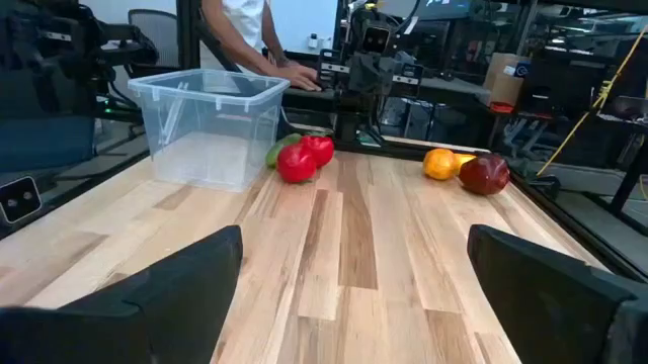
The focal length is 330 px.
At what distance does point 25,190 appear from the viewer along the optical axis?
36.3 cm

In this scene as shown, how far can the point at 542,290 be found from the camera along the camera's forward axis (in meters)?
0.075

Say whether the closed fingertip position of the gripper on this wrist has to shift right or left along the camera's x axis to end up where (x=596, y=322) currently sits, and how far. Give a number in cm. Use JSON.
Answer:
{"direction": "right", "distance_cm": 4.0}

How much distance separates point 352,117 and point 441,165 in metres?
0.225

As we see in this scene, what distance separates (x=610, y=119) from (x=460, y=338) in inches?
111.56

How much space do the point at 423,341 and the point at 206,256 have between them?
27.1 cm

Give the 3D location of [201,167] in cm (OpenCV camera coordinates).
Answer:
(-19.0, -2.4, 48.6)

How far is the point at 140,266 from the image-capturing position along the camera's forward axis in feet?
1.096

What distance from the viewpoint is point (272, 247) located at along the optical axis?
0.393 m

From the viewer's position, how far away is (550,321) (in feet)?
0.240

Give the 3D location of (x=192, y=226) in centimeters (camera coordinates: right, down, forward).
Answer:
(-17.2, 5.5, 40.9)

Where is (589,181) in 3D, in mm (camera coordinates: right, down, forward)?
(2809, -20, 3511)

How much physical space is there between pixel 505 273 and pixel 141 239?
391 mm

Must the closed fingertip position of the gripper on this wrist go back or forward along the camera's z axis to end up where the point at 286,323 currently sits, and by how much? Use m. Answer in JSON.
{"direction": "forward", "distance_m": 0.183}

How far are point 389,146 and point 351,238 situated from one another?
0.405 m

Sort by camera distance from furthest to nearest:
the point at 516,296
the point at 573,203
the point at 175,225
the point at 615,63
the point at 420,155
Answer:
1. the point at 573,203
2. the point at 615,63
3. the point at 420,155
4. the point at 175,225
5. the point at 516,296

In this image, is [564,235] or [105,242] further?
[564,235]

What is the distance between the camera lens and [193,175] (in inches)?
19.48

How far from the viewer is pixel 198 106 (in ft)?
1.416

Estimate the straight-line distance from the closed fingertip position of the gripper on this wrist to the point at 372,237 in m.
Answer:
0.338

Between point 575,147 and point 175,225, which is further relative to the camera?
point 575,147

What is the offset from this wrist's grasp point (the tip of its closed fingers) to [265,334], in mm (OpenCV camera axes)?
(-66, 111, 170)

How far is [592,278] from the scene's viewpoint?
6.8cm

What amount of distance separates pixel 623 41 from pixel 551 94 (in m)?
0.610

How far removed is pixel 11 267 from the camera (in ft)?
1.020

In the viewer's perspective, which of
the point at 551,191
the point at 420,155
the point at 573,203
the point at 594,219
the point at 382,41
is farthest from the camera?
the point at 573,203
